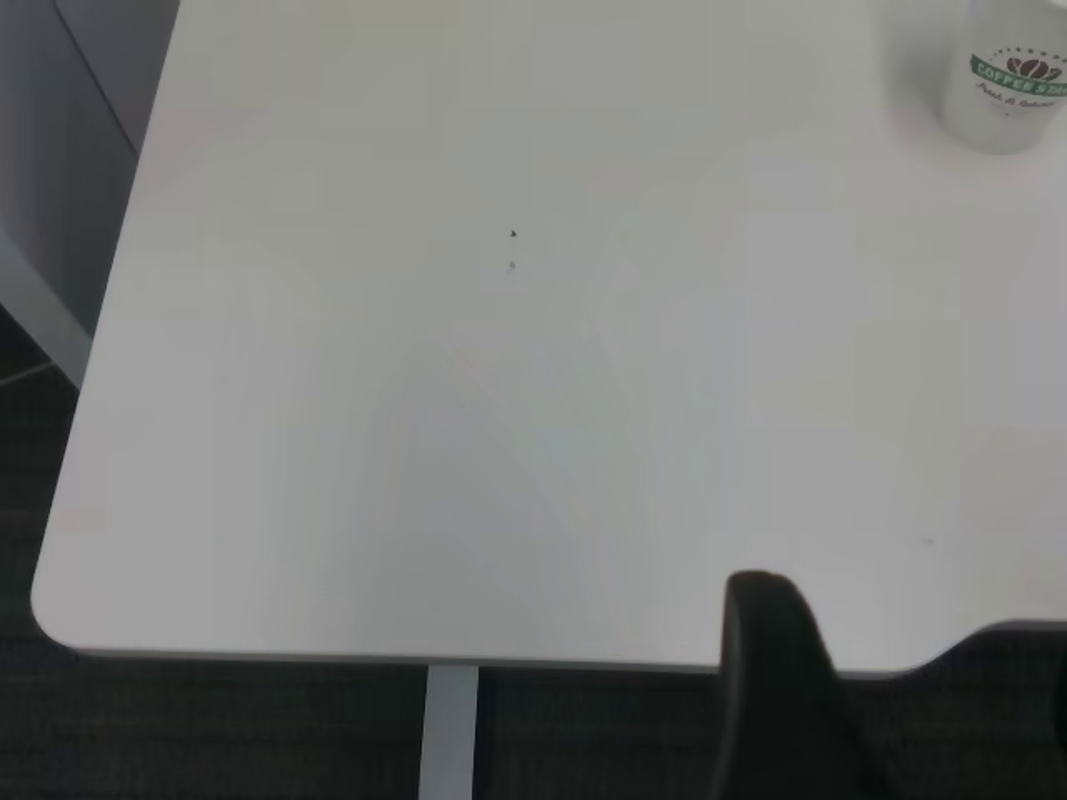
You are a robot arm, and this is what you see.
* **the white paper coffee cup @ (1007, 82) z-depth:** 56.3 cm.
